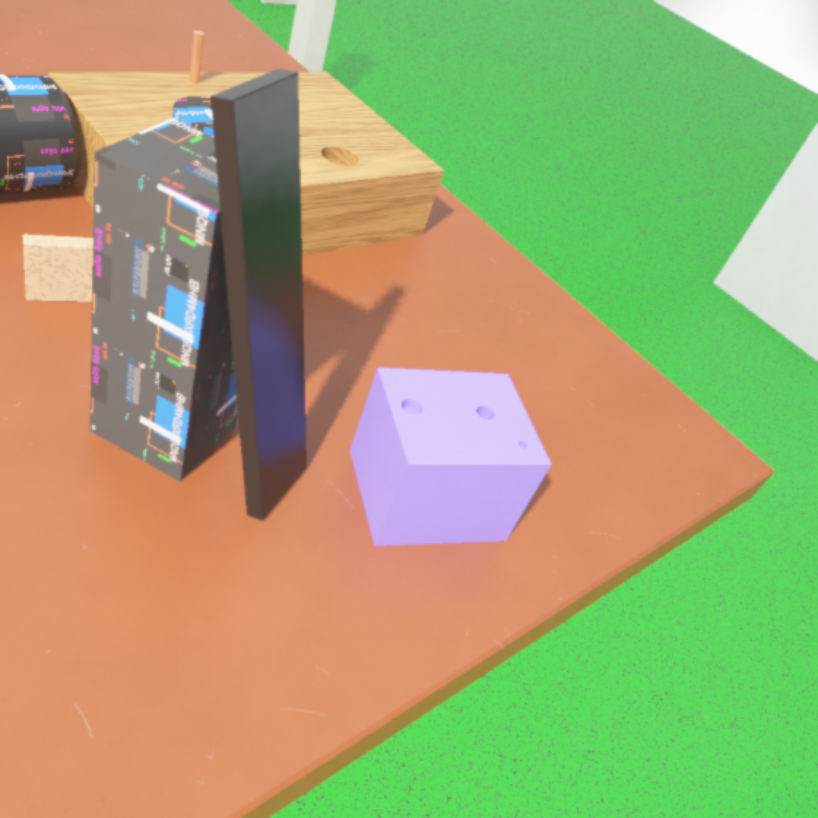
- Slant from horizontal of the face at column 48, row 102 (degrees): 31
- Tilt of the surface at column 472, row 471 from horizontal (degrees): 88
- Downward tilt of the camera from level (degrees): 41
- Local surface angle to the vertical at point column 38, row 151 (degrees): 11
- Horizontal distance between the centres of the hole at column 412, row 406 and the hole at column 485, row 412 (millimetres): 37
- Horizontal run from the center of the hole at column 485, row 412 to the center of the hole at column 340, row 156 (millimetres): 246
